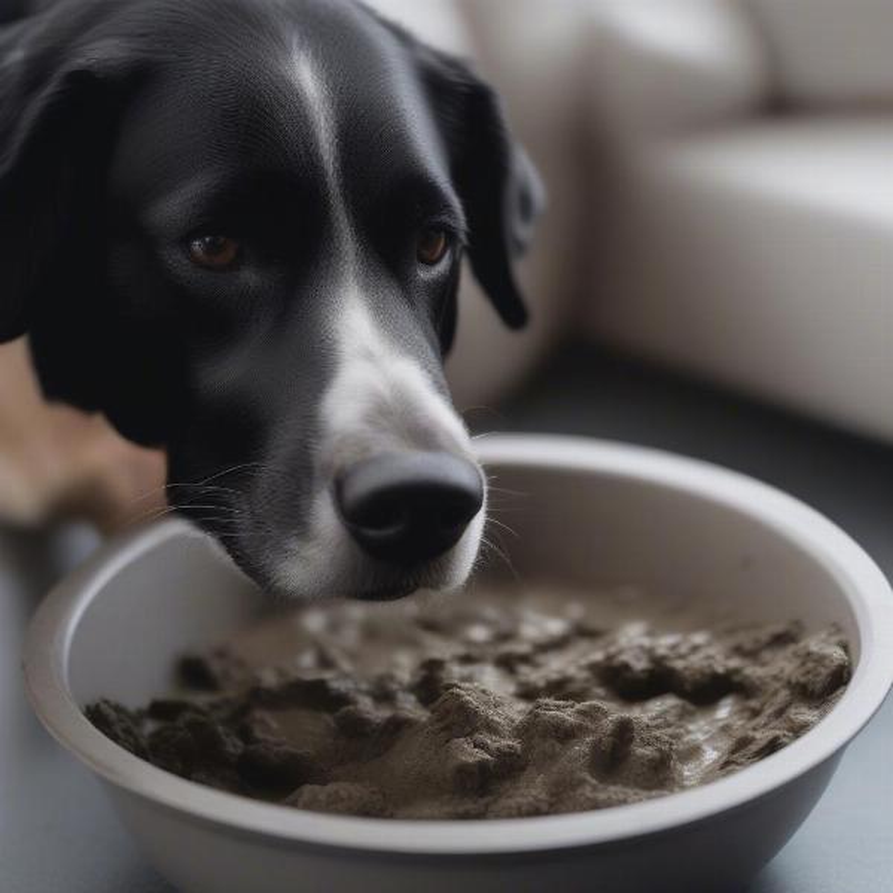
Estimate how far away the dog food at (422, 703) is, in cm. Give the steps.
Opposite edges: (85, 708), (835, 703)
Actual size: about 23.2 cm
Size in pixels = sqrt((835 - 85)^2 + (708 - 703)^2) = 750 px
Focal length: about 2050 px
Depth = focal length * actual size / size in pixels = 2050 * 23.2 / 750 = 63.4 cm
